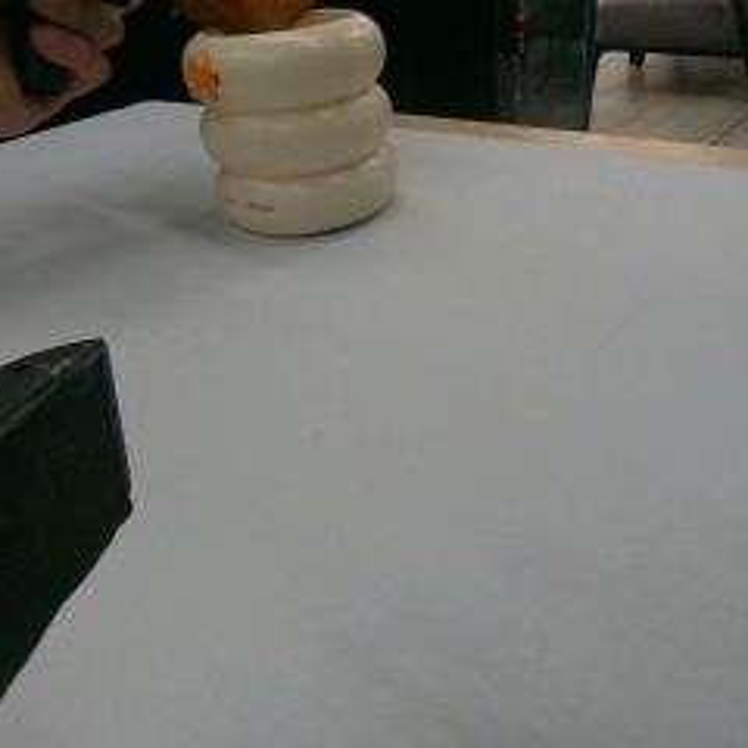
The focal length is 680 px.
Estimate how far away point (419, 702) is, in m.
0.15
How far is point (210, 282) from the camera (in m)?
0.33
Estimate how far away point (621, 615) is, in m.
0.16
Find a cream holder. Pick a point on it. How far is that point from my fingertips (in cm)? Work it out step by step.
Where the fingertips would meet: at (463, 413), depth ≈ 11.2 cm
Cream holder: at (297, 110), depth ≈ 32.9 cm
Ahead = object depth - fingertip depth = 32.9 - 11.2 = 21.7 cm
Right of the fingertips ≈ -6.4 cm
Down from the fingertips ≈ -13.5 cm
Straight-line distance = √(ahead² + right² + down²) = √(21.7² + (-6.4)² + (-13.5)²) = 26.3 cm
